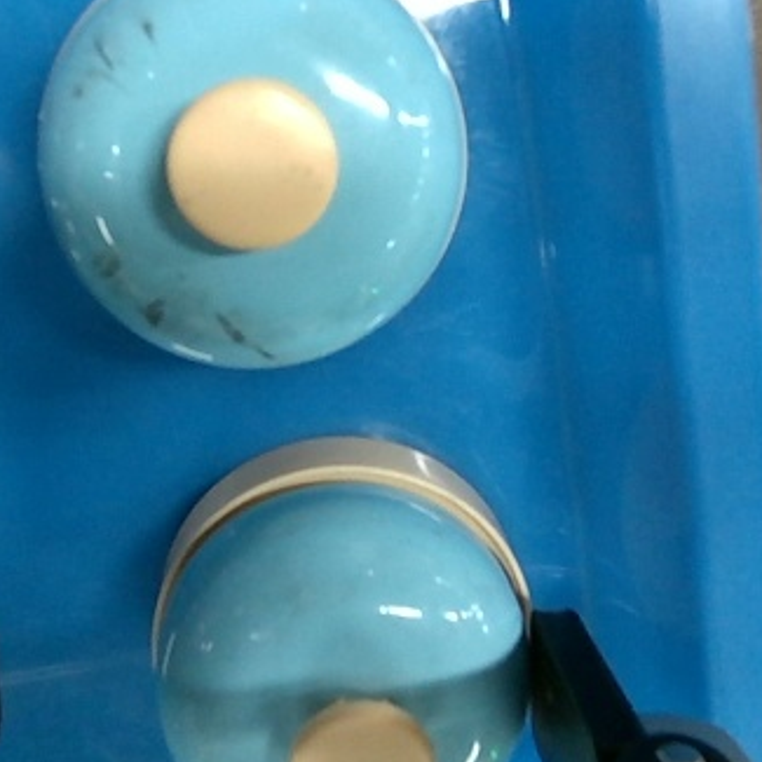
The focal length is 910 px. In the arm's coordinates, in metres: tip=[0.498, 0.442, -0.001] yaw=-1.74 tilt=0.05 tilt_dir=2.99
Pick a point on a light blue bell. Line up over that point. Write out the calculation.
Light blue bell: at (341, 683)
Where the gripper would land: (262, 629)
Offset right in the image ≈ 0.014 m
Offset up in the image ≈ 0.013 m (measured in the arm's xy plane; from this camera angle, the point appears below the landing spot)
Image right, in the arm's axes = (cos(yaw), sin(yaw)) = (cos(-1.74), sin(-1.74)) = (-0.168, -0.986)
Image up, in the arm's axes = (-sin(yaw), cos(yaw)) = (0.986, -0.168)
Move = offset right * image right + offset up * image up = 0.014 * (-0.168, -0.986) + 0.013 * (0.986, -0.168) = (0.010, -0.016) m
Goal = tip + move = (0.498, 0.442) + (0.010, -0.016) = (0.508, 0.426) m
Distance to move = sqrt(0.010^2 + (-0.016)^2) = 0.019 m
Lined up to begin with (within 0.02 m)? 0.019 < 0.02, so yes
